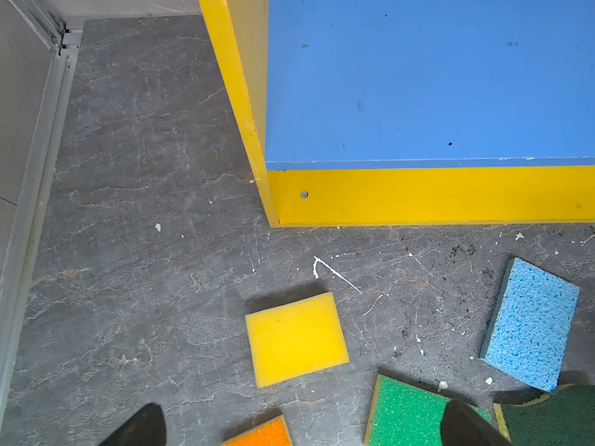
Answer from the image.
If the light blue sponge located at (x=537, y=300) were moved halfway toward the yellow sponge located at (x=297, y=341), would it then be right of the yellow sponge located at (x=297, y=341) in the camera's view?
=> yes
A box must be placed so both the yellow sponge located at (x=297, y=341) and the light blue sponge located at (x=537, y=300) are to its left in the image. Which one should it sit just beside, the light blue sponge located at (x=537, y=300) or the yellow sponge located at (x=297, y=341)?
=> the light blue sponge
